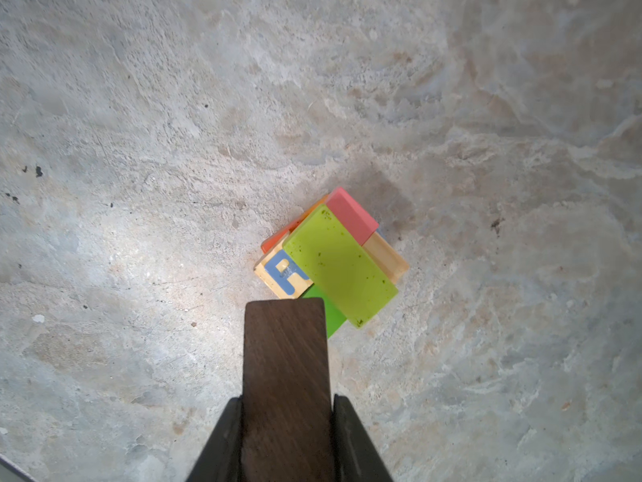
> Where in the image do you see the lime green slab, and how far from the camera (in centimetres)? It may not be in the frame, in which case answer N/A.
(337, 263), 14.6 centimetres
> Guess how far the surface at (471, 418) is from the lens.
The z-distance from the camera to the surface at (471, 418) is 24.9 centimetres.
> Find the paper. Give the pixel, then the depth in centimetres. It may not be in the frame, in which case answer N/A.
N/A
